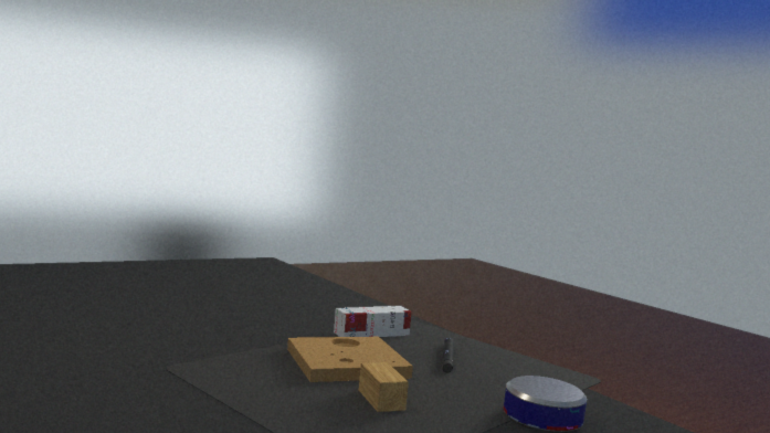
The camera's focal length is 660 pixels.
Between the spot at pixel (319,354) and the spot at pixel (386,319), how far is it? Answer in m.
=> 0.179 m
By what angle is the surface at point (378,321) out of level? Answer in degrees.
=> 90 degrees
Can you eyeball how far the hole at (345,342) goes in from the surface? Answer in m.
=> 0.007 m
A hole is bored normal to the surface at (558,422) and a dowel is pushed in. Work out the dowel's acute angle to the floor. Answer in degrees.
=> 0 degrees
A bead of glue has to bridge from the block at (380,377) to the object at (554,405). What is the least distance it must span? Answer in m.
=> 0.109 m
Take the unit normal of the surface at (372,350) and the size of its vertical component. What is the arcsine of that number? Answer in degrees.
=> 90 degrees
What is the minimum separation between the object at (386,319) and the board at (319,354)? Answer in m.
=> 0.039 m
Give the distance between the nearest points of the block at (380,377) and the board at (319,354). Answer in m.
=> 0.032 m
